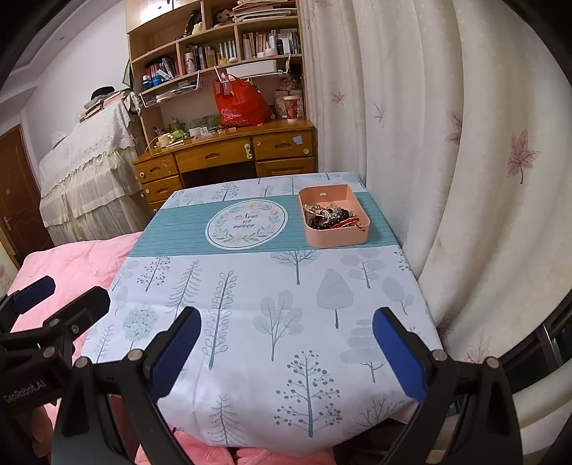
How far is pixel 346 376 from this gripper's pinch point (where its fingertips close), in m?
0.19

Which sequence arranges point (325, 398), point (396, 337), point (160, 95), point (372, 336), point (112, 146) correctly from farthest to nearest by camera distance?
point (112, 146) → point (160, 95) → point (372, 336) → point (325, 398) → point (396, 337)

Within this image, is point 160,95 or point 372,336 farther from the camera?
point 160,95

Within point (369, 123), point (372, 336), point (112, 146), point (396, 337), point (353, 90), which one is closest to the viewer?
point (396, 337)

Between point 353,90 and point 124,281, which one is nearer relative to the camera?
point 124,281

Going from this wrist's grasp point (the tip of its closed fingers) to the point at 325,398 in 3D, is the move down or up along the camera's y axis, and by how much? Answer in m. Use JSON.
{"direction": "down", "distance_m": 0.155}

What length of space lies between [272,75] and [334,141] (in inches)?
29.30

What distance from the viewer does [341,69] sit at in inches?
23.82

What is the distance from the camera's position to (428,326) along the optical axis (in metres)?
0.27

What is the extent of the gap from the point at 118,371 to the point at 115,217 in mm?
1723

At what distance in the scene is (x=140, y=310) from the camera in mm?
346

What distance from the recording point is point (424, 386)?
55 millimetres

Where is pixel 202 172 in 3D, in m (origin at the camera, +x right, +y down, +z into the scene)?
(-0.525, -0.456, 1.239)

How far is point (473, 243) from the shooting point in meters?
0.20

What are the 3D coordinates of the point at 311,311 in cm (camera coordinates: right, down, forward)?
(3.8, 10.0, 32.6)

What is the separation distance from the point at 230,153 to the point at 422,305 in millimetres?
1191

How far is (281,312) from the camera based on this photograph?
330 mm

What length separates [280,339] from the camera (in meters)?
0.29

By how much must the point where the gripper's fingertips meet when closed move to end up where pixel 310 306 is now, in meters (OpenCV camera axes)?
(0.036, 0.058, 0.204)

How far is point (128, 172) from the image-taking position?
1.18 metres

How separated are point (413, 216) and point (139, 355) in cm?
43.1

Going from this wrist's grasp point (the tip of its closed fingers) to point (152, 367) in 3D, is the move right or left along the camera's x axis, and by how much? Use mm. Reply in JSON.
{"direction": "left", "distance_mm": 51}

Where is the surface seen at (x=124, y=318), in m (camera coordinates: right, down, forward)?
(-0.323, 0.144, 0.330)

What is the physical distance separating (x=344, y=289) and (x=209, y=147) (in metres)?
1.14

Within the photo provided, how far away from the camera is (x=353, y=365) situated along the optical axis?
0.25m

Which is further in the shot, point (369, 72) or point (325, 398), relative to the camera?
point (369, 72)

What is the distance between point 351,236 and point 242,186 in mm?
426
